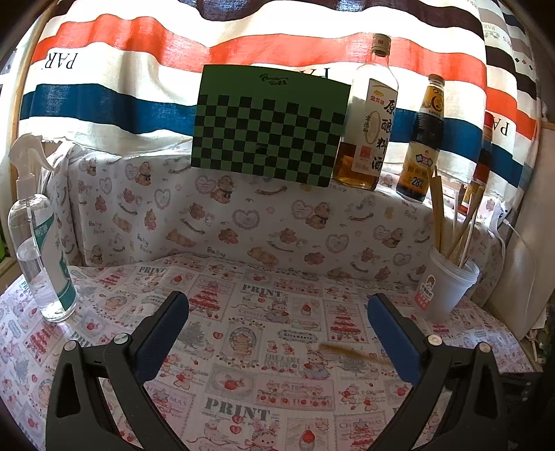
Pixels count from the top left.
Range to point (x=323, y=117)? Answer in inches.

around 8.3 in

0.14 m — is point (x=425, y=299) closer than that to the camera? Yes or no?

no

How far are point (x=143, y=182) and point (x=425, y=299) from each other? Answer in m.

around 0.464 m

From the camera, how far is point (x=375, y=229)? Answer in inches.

around 11.6 in

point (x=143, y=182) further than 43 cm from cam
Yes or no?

no

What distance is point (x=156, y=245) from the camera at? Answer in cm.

around 30.3 cm

